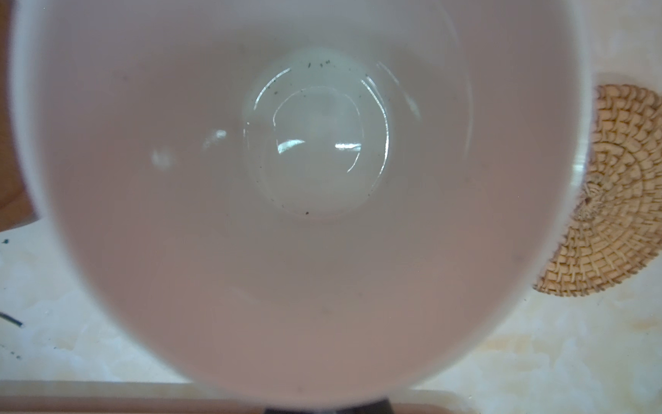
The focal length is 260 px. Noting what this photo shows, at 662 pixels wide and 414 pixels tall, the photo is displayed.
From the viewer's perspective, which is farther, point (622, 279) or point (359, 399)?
point (622, 279)

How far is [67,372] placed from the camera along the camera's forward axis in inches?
5.57

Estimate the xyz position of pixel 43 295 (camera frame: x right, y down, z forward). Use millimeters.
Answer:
(-154, 44, 134)

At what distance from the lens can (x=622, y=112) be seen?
0.447 feet

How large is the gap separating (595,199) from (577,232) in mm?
19

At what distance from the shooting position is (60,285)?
0.133 metres

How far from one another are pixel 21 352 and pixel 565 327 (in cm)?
31.8

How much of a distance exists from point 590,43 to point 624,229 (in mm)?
97

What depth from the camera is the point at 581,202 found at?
146mm

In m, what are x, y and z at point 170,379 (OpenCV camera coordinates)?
(-0.094, 0.094, 0.148)

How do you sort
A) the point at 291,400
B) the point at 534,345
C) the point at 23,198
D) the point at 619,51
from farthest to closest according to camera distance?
the point at 534,345 → the point at 619,51 → the point at 23,198 → the point at 291,400

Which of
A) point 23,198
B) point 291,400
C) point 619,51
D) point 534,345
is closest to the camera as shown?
point 291,400

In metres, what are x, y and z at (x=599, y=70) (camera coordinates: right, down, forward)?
(0.140, -0.066, 0.138)

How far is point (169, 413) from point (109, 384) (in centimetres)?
3.7

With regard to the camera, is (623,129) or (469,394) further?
(469,394)

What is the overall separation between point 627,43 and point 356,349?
0.201m

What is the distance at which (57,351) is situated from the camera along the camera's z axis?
0.139 meters

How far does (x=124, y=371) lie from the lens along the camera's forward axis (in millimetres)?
145

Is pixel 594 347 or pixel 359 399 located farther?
pixel 594 347

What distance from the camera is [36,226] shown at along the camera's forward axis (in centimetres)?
12.7

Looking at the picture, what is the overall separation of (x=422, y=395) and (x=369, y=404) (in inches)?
5.26

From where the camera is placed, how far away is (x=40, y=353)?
5.46 inches

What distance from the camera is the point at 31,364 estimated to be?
13.9 cm
